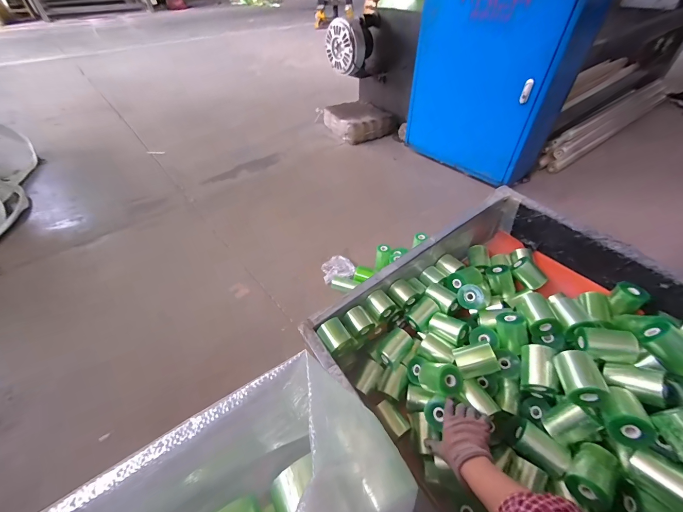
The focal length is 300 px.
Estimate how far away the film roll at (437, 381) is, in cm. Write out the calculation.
Edge pixels: (418, 379), (462, 379)
Real span ~ 10.5 cm
Span in the image = 462 - 418 = 44 px
Distance = focal length * real span / span in the image = 300 * 10.5 / 44 = 71.6 cm
